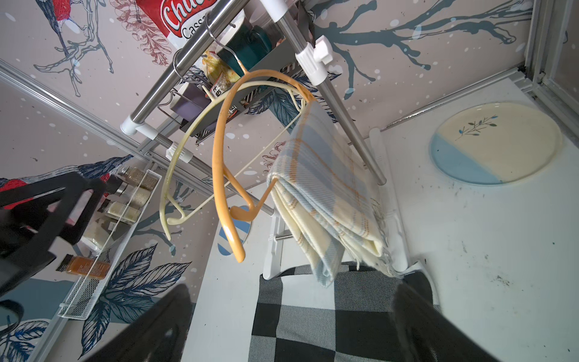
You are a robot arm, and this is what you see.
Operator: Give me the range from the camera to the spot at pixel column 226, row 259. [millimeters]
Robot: I'd estimate 818 mm.
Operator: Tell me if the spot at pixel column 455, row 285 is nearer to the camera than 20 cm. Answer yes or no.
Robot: No
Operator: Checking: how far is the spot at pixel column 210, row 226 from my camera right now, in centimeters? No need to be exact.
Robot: I'd say 102 cm.
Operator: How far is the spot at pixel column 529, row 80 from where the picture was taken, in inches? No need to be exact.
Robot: Roughly 19 in.
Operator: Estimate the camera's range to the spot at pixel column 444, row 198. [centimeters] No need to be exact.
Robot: 46 cm or so.
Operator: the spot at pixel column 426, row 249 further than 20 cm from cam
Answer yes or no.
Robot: Yes
